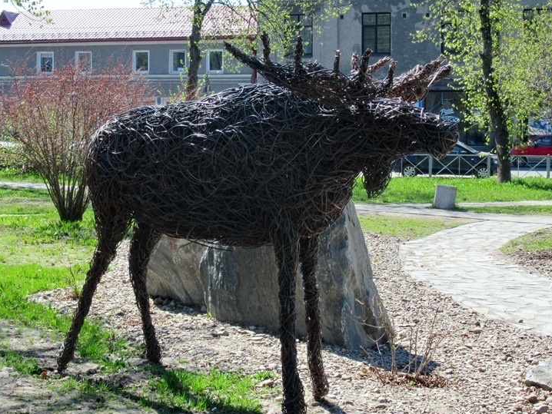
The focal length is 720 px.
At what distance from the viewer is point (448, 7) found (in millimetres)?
23735

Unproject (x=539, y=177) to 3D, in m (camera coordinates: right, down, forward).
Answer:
(8.55, -0.95, 23.32)

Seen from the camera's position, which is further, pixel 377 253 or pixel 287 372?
pixel 377 253

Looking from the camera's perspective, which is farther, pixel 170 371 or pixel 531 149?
pixel 531 149

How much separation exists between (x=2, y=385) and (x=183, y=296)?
2.76m

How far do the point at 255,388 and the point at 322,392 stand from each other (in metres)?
0.63

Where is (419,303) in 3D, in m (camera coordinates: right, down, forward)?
(1.60, 1.08, 8.07)

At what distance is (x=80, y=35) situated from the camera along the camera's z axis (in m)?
39.0

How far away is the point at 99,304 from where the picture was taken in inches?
303

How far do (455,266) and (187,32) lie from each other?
30.6 m

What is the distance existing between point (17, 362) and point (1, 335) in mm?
862

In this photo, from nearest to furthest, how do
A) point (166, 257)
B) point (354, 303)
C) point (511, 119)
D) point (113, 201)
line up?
point (113, 201) < point (354, 303) < point (166, 257) < point (511, 119)

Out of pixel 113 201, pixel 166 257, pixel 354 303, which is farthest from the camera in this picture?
pixel 166 257

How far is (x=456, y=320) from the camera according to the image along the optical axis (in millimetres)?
7386

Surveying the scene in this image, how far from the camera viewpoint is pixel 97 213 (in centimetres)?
540

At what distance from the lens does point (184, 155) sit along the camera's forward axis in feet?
15.8

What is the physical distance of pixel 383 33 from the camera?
107 feet

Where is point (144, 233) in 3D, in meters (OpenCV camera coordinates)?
(-1.00, 0.20, 5.44)

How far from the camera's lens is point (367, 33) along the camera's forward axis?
32.9 m

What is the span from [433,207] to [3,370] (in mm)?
13351

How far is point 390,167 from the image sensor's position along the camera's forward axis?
180 inches

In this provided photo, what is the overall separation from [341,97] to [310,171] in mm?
495

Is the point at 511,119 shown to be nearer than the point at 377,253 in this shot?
No
